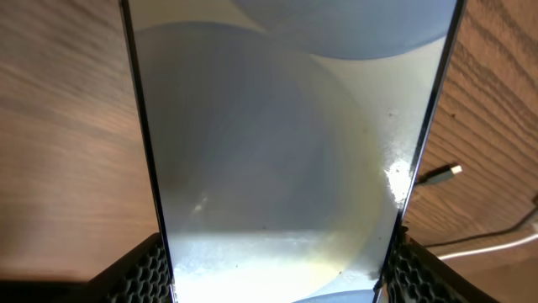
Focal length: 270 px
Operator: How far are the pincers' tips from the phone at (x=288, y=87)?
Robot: 58mm.
